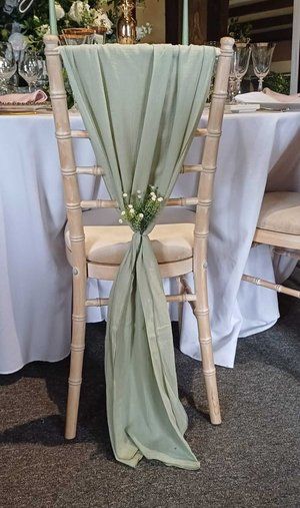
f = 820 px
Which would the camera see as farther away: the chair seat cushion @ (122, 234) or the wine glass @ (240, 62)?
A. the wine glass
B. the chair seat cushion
A.

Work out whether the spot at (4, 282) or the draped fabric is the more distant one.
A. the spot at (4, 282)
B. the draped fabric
A.

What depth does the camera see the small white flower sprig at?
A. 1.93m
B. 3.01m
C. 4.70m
A.

